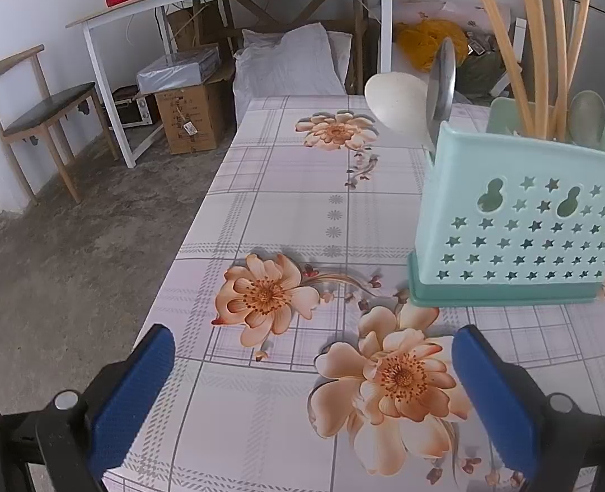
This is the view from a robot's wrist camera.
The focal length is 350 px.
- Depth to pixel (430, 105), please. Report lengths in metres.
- around 0.179 m
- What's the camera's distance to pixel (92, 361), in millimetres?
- around 729 mm
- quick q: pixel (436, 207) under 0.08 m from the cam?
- nope
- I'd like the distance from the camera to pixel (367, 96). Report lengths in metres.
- around 0.202 m
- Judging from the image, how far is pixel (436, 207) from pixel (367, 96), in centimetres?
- around 8.3 cm
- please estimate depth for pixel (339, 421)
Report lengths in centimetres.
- around 19.1 cm
